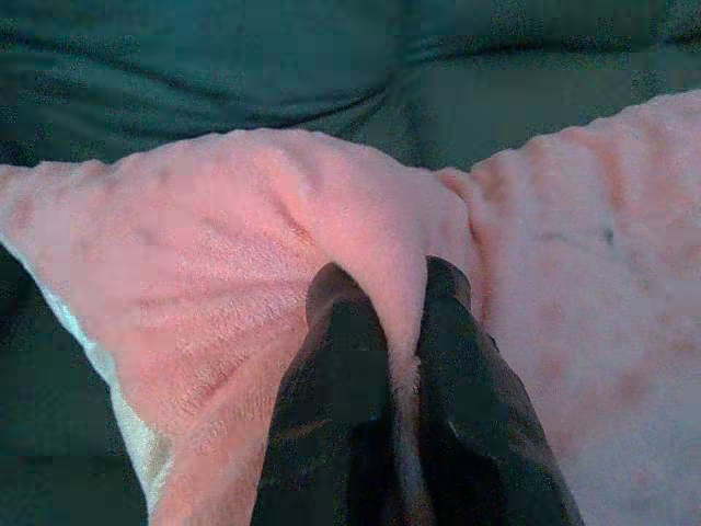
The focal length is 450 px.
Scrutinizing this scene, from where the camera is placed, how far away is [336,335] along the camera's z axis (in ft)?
0.218

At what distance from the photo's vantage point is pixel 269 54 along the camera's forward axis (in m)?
0.495

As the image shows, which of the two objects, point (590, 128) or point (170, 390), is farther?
point (590, 128)

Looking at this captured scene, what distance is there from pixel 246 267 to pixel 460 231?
0.062 meters

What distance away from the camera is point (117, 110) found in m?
0.451

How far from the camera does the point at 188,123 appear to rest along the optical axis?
47.6 cm

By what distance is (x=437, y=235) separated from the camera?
0.120 meters

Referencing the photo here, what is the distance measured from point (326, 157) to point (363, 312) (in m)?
0.059

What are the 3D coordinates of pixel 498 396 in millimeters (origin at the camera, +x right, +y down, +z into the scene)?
(19, 18, 59)

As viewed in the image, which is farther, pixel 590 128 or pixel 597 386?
pixel 590 128

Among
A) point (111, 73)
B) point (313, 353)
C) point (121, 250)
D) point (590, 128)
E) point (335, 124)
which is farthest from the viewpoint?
point (335, 124)

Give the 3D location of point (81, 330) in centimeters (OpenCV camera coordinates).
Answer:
(-8.1, 2.0, 13.1)

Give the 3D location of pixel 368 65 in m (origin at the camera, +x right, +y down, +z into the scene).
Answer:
(0.018, -0.259, 0.578)

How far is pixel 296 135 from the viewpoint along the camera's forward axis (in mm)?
133

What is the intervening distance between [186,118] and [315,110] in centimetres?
15.4

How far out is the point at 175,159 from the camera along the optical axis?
0.144 m

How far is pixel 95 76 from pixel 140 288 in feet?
1.381

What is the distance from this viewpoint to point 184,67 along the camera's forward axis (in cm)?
46.0

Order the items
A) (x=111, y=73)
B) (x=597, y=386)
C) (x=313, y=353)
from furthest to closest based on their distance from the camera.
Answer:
(x=111, y=73)
(x=597, y=386)
(x=313, y=353)

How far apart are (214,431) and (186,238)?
0.058 metres

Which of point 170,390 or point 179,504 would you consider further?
point 170,390

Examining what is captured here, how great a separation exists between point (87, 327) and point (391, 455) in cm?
10.8

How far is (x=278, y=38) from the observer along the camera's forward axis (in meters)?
0.495
